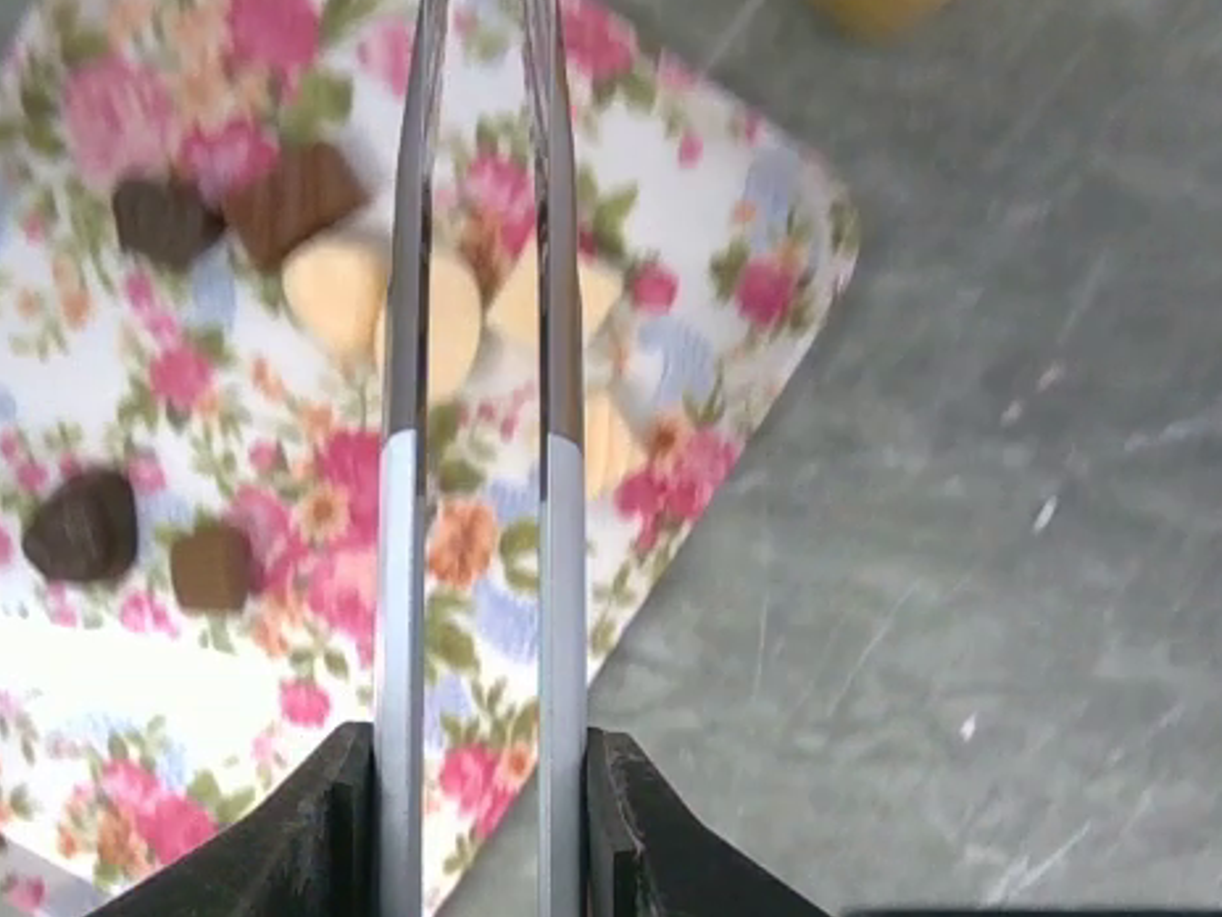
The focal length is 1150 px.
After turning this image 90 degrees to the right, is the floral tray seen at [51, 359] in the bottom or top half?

top

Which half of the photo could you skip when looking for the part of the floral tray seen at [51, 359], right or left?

right

